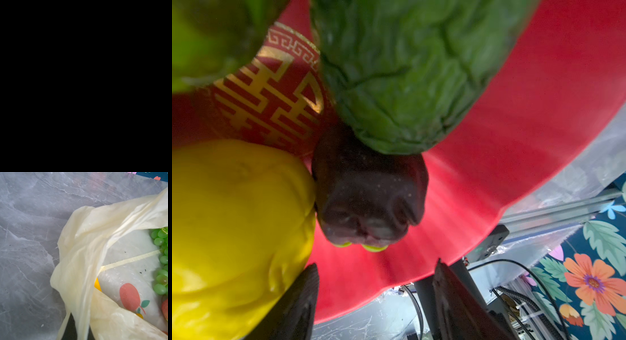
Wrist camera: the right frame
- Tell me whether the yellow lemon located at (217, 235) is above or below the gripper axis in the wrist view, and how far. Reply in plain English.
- Viewed through the wrist-mounted camera, the yellow lemon located at (217, 235) is displaced vertically from the gripper's boresight by 1.7 inches up.
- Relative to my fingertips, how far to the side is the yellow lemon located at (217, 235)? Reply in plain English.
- Centering the tool tip on the yellow lemon located at (217, 235) calls for a sideways translation of 1.8 inches left.
